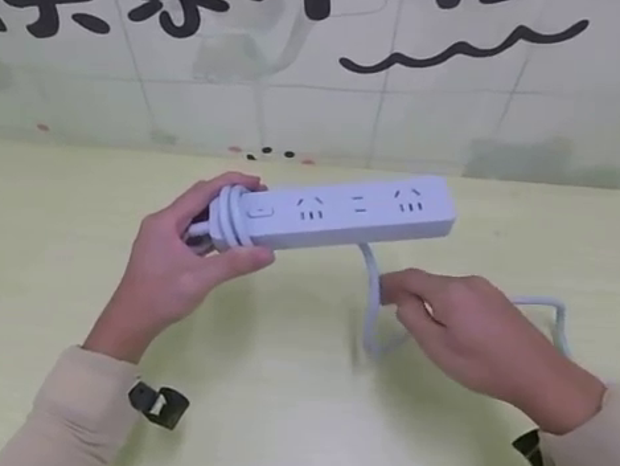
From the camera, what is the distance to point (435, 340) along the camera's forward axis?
17.78 inches

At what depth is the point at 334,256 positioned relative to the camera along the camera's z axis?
0.66 m

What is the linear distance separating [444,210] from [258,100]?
0.27m

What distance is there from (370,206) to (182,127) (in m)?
0.31

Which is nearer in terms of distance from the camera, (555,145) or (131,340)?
(131,340)

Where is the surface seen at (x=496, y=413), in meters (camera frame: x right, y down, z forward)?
(0.162, 0.174, 0.593)

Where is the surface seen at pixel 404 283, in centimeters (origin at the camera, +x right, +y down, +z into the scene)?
(6.9, 4.1, 48.5)

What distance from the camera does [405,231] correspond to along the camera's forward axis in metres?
0.46

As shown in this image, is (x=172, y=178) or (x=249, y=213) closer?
(x=249, y=213)

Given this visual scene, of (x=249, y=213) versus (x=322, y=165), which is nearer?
(x=249, y=213)

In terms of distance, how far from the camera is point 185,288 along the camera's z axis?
433 millimetres

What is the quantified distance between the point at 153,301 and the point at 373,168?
37.4 cm

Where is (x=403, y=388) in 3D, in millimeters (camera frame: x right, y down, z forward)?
(81, 152, 589)

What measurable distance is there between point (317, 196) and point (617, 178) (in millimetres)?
393

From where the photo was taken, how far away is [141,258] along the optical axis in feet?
1.43

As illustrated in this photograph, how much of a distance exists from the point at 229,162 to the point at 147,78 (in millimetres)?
159

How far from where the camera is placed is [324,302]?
634 mm

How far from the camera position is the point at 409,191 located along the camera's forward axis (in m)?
0.47

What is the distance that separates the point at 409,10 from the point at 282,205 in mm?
213

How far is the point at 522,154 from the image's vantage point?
2.251 ft

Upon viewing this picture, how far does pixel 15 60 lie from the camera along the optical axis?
1.979 ft
